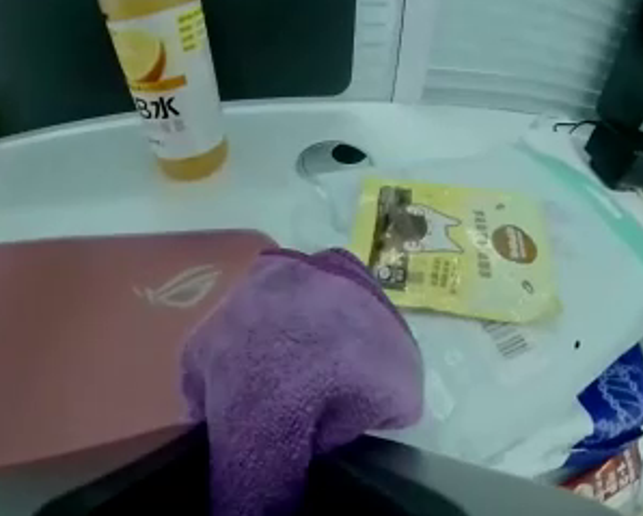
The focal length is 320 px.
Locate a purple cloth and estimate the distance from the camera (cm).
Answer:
(292, 376), 8.0 cm

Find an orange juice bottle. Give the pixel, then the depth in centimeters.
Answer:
(154, 37), 16.2 centimeters

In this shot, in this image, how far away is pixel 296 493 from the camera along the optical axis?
77 millimetres

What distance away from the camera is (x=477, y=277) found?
0.143m

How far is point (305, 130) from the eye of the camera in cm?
30.4

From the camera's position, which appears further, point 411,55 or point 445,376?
point 411,55

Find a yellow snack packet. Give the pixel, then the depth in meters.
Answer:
(462, 242), 0.154 meters

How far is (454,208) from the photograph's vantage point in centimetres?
16.8

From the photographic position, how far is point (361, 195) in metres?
0.180

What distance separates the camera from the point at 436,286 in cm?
14.3

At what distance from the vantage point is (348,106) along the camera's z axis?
336mm

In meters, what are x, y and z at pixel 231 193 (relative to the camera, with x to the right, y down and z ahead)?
(-0.069, -0.051, 0.246)

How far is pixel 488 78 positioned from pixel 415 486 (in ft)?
1.260

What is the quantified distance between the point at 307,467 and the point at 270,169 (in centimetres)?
23.1

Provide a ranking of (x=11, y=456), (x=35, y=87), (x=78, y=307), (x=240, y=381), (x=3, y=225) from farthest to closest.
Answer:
(x=35, y=87) → (x=3, y=225) → (x=78, y=307) → (x=11, y=456) → (x=240, y=381)

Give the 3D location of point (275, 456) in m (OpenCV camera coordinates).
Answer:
(-0.011, 0.052, 0.076)

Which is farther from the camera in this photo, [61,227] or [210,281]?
[61,227]

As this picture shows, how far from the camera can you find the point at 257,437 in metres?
0.076

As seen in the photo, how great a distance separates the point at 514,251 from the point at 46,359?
26.5cm

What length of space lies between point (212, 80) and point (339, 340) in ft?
0.705
